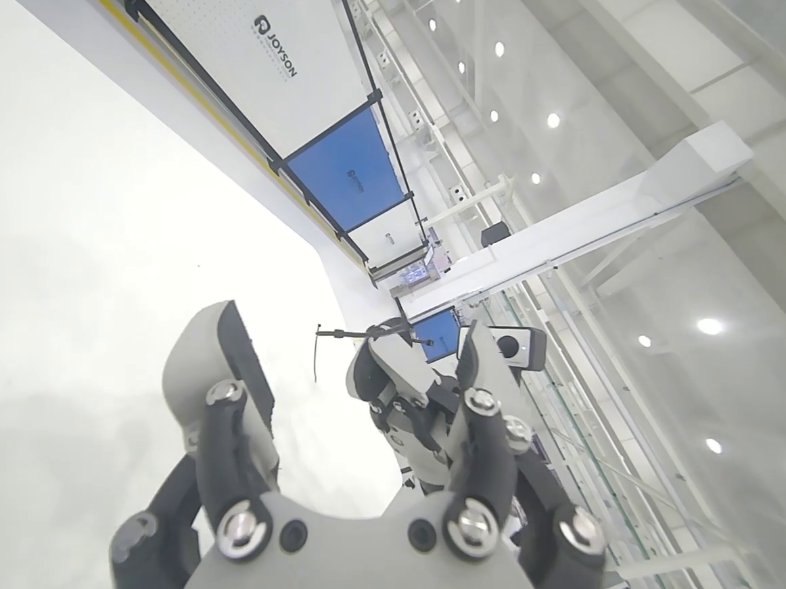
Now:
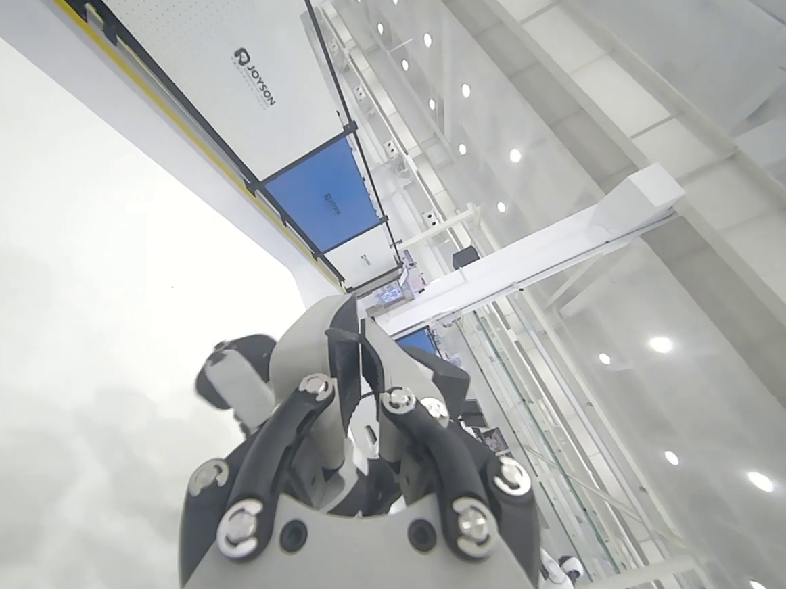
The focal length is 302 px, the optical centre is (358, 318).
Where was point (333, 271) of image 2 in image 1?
[357, 251]
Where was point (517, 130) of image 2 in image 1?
[556, 91]
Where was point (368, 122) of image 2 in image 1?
[392, 91]
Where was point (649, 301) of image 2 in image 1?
[697, 280]
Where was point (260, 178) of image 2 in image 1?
[283, 156]
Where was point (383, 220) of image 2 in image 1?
[409, 196]
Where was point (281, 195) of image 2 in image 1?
[304, 173]
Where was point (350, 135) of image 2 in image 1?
[374, 105]
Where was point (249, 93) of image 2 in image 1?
[270, 64]
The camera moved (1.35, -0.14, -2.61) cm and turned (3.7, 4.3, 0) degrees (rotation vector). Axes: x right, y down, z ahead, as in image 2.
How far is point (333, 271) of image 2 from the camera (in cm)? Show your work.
Match in image 1: (357, 251)
Lens distortion: small
Corrected for the turn = (357, 251) rotated by (-3.7, -4.3, 0) degrees = (334, 271)
Disparity in x = 334 − 333 = 1 px, too small to triangulate
Depth by eye ≈ 399.0 cm
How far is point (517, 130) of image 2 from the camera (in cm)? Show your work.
Match in image 1: (556, 91)
Lens distortion: small
Corrected for the turn = (556, 91) rotated by (-3.7, -4.3, 0) degrees = (517, 129)
Disparity in y = 129 − 130 = -1 px, too small to triangulate
Depth by eye ≈ 434.8 cm
